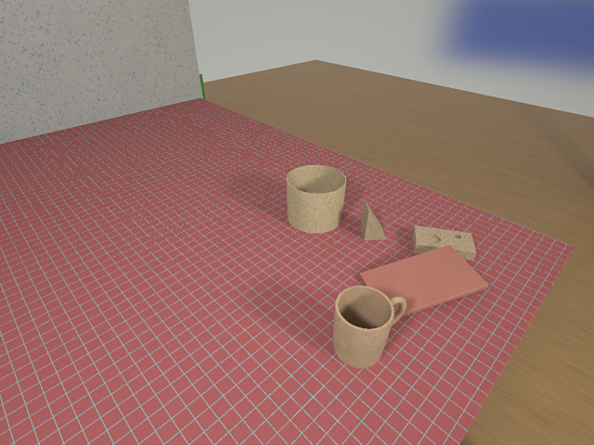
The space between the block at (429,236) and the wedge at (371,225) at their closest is 5.1 centimeters.
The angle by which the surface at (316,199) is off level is 89°.
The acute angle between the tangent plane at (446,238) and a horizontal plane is 0°.
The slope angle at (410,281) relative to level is 10°.
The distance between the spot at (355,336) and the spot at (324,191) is 41.2 centimeters.
